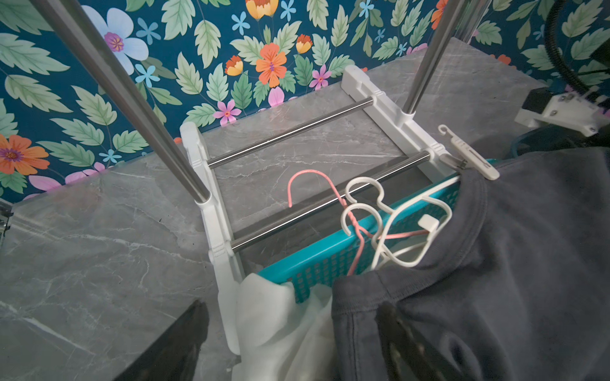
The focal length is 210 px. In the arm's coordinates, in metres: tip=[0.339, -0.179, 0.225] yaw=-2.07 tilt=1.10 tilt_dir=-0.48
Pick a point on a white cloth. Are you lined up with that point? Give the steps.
White cloth: at (274, 316)
Going straight down, the gripper lands at: (301, 333)
Gap right in the image ≈ -0.024 m
Gap up in the image ≈ 0.012 m
Image right, in the arm's axes = (cos(yaw), sin(yaw)) = (cos(-2.07), sin(-2.07)) = (-0.479, -0.878)
Image up, in the arm's axes = (-sin(yaw), cos(yaw)) = (0.878, -0.479)
Move = gap right · image right + gap up · image up = -0.024 · (-0.479, -0.878) + 0.012 · (0.878, -0.479) = (0.022, 0.015) m
Goal = tip + move = (0.339, -0.179) + (0.022, 0.015) = (0.361, -0.164) m
Length of the move = √(0.022² + 0.015²) = 0.027 m
Lined up (within 0.02 m)? 0.027 ≥ 0.02, so no
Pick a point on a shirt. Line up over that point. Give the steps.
Shirt: at (511, 264)
Going straight down, the gripper lands at: (301, 333)
Gap right in the image ≈ 0.164 m
Gap up in the image ≈ 0.038 m
Image right, in the arm's axes = (cos(yaw), sin(yaw)) = (cos(-2.07), sin(-2.07)) = (-0.479, -0.878)
Image up, in the arm's axes = (-sin(yaw), cos(yaw)) = (0.878, -0.479)
Move = gap right · image right + gap up · image up = 0.164 · (-0.479, -0.878) + 0.038 · (0.878, -0.479) = (-0.045, -0.162) m
Goal = tip + move = (0.339, -0.179) + (-0.045, -0.162) = (0.294, -0.341) m
Length of the move = √((-0.045)² + (-0.162)²) = 0.168 m
Lined up before the move (within 0.02 m)? 0.168 ≥ 0.02, so no
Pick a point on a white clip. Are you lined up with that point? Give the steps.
White clip: at (469, 155)
Going straight down, the gripper lands at: (301, 333)
Gap right in the image ≈ 0.190 m
Gap up in the image ≈ 0.153 m
Image right, in the arm's axes = (cos(yaw), sin(yaw)) = (cos(-2.07), sin(-2.07)) = (-0.479, -0.878)
Image up, in the arm's axes = (-sin(yaw), cos(yaw)) = (0.878, -0.479)
Move = gap right · image right + gap up · image up = 0.190 · (-0.479, -0.878) + 0.153 · (0.878, -0.479) = (0.043, -0.240) m
Goal = tip + move = (0.339, -0.179) + (0.043, -0.240) = (0.382, -0.419) m
Length of the move = √(0.043² + (-0.240)²) = 0.244 m
Lined up (within 0.02 m)? 0.244 ≥ 0.02, so no
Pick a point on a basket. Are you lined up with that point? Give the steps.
Basket: at (323, 267)
Going straight down, the gripper lands at: (301, 333)
Gap right in the image ≈ 0.024 m
Gap up in the image ≈ 0.060 m
Image right, in the arm's axes = (cos(yaw), sin(yaw)) = (cos(-2.07), sin(-2.07)) = (-0.479, -0.878)
Image up, in the arm's axes = (-sin(yaw), cos(yaw)) = (0.878, -0.479)
Move = gap right · image right + gap up · image up = 0.024 · (-0.479, -0.878) + 0.060 · (0.878, -0.479) = (0.041, -0.050) m
Goal = tip + move = (0.339, -0.179) + (0.041, -0.050) = (0.380, -0.229) m
Length of the move = √(0.041² + (-0.050)²) = 0.065 m
Lined up (within 0.02 m)? 0.065 ≥ 0.02, so no
